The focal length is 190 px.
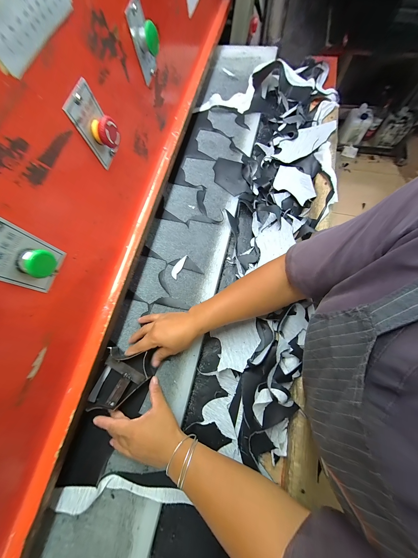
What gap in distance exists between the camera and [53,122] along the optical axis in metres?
0.232

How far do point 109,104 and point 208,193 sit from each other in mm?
278

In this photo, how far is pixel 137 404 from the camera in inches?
14.96

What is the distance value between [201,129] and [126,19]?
331 millimetres

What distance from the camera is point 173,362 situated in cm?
40.5

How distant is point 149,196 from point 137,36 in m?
0.249

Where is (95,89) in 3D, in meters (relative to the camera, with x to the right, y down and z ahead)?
(-0.160, -0.268, 0.275)

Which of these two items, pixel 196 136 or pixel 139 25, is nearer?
pixel 139 25

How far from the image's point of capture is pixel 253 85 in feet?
2.026

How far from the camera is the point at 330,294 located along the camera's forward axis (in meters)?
0.267

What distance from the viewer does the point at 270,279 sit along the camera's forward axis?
0.349m

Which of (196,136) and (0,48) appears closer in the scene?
(0,48)

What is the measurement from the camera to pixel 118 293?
0.390 metres

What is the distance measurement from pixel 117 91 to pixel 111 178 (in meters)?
0.132

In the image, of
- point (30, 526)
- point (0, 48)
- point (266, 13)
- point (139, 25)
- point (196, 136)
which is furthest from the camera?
point (266, 13)

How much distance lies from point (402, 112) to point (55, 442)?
2.467 metres

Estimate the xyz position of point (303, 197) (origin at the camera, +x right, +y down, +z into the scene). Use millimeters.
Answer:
(245, -212, 505)

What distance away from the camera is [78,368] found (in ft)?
1.141

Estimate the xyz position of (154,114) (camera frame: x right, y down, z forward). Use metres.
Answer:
(-0.118, -0.354, 0.419)

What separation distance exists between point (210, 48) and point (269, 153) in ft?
1.241

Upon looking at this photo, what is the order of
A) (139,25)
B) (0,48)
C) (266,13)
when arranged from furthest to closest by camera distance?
(266,13), (139,25), (0,48)

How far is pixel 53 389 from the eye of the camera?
1.317 feet

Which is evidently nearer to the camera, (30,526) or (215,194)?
(30,526)
